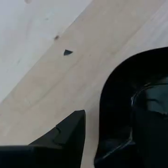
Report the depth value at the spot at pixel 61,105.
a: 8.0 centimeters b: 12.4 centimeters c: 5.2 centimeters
b
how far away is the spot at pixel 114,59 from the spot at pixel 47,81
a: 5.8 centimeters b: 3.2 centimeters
a
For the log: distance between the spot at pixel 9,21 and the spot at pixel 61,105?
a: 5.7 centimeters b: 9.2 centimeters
b
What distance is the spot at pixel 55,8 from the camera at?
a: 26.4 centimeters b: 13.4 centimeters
b
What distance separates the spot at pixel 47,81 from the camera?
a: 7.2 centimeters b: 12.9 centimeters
b
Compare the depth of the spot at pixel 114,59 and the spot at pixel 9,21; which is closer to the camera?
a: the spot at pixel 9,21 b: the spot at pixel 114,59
b
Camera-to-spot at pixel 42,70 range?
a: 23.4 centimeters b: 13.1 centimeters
b
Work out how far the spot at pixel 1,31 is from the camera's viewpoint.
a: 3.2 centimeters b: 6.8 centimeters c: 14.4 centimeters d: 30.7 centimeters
c
